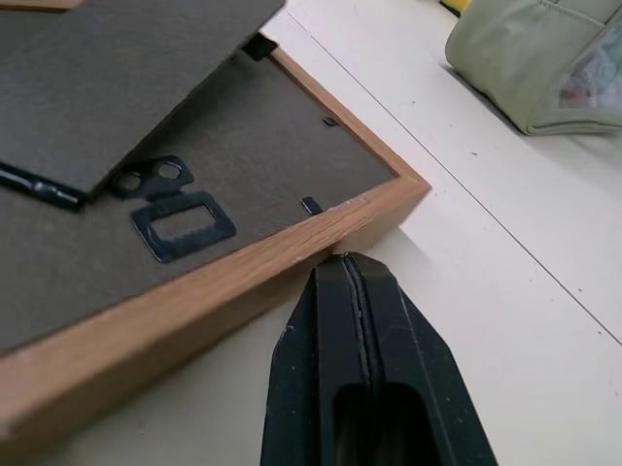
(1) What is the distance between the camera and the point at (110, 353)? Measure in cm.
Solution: Estimated at 6.7 cm.
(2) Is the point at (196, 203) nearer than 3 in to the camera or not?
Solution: Nope
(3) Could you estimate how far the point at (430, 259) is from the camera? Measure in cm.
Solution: Roughly 16.0 cm from the viewpoint.
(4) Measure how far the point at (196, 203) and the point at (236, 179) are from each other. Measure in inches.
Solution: About 0.6 in.
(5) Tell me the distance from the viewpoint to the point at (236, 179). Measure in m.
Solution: About 0.107 m.
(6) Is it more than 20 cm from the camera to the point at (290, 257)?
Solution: Nope
